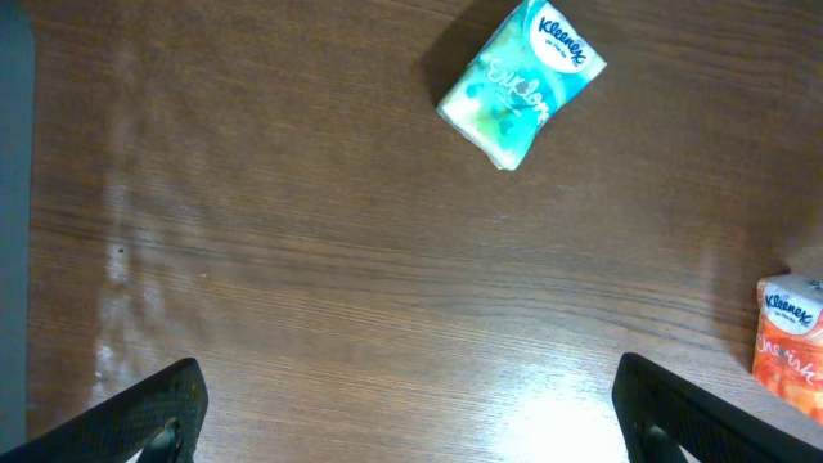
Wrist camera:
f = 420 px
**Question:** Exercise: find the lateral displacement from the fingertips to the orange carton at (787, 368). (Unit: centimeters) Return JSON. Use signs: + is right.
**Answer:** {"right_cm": 23.1}

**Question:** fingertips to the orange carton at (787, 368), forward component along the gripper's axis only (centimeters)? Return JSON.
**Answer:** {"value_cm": 12.1}

